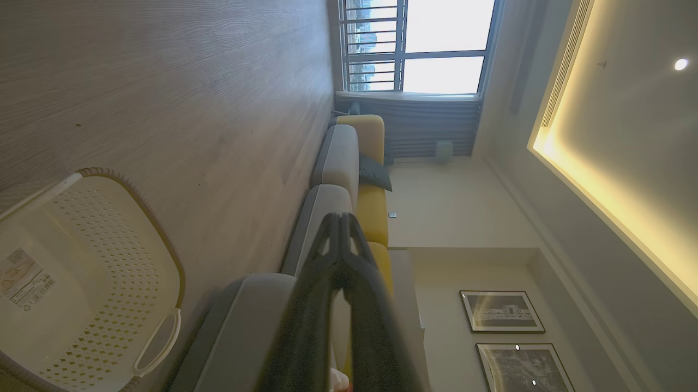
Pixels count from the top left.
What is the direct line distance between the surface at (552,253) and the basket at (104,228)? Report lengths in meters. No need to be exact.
3.5 m
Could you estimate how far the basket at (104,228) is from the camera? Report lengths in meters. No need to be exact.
0.4 m
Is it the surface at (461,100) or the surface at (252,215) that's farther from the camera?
the surface at (461,100)
